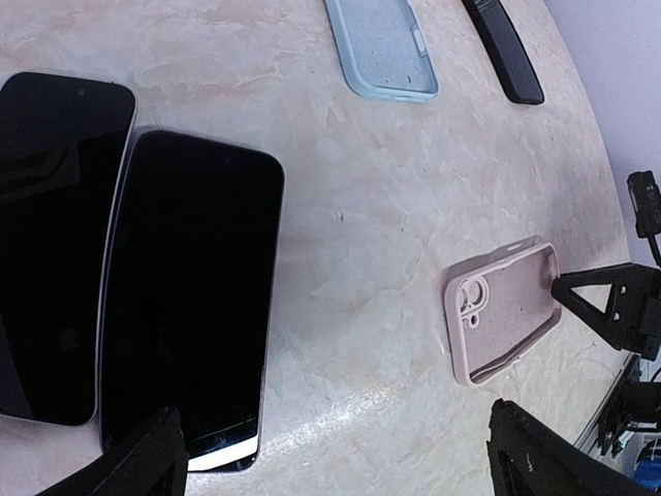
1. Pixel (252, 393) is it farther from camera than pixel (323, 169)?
nope
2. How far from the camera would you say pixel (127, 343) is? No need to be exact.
13 cm from the camera.
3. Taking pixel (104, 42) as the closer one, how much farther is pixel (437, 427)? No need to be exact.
Estimated 7 cm.
